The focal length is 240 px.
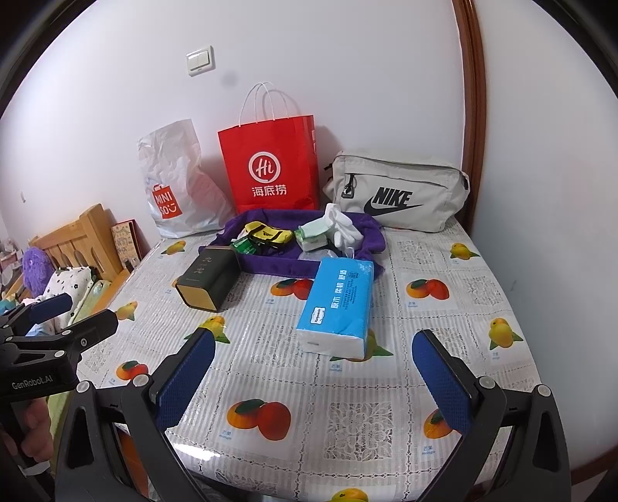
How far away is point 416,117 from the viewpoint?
0.555 meters

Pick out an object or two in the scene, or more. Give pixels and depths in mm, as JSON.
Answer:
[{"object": "blue tissue pack", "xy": [338, 305], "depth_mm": 313}, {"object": "dark tea tin", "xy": [209, 278], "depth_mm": 380}, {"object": "purple cloth tray", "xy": [278, 267], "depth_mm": 453}, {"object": "green wipes pack", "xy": [313, 234], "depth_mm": 477}, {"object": "yellow pouch", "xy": [269, 234], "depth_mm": 537}]

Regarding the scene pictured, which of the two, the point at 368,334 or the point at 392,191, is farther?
the point at 392,191

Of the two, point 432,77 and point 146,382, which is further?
point 432,77

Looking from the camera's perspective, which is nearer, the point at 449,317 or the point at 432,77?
the point at 449,317

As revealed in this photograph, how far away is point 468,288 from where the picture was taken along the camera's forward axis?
385 mm

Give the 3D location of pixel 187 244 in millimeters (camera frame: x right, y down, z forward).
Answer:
(-353, -51, 598)

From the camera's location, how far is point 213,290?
38.2 cm

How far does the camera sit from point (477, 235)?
645mm

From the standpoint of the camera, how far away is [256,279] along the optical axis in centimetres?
46.1

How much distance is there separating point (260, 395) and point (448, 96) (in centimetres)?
84.9

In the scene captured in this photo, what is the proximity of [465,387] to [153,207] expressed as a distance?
0.758m

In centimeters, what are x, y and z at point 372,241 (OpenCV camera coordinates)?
(11.7, -4.3, 46.7)

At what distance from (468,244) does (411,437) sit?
0.465m

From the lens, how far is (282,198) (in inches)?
23.76

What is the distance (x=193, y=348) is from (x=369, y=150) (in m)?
0.598

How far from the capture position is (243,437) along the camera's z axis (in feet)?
0.733

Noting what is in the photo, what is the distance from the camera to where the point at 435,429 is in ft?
0.674
